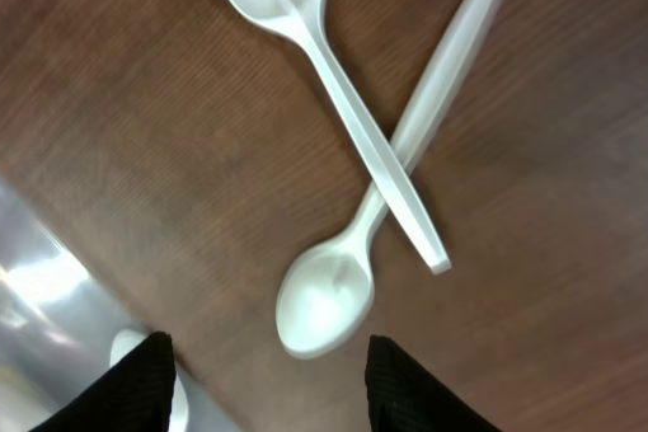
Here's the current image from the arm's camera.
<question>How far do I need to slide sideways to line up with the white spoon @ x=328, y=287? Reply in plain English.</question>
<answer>To be in line with the white spoon @ x=328, y=287, the fingertips should slide 2.5 cm right.</answer>
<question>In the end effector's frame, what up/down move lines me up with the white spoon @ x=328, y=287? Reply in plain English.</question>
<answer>For the arm to point straight at the white spoon @ x=328, y=287, its up/down shift in the gripper's own frame is 3.7 cm down.</answer>
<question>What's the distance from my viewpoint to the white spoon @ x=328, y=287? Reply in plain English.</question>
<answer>The z-distance from the camera to the white spoon @ x=328, y=287 is 17.8 cm.</answer>
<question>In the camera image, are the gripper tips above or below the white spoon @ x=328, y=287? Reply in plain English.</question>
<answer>In the camera image, the gripper tips are below the white spoon @ x=328, y=287.</answer>
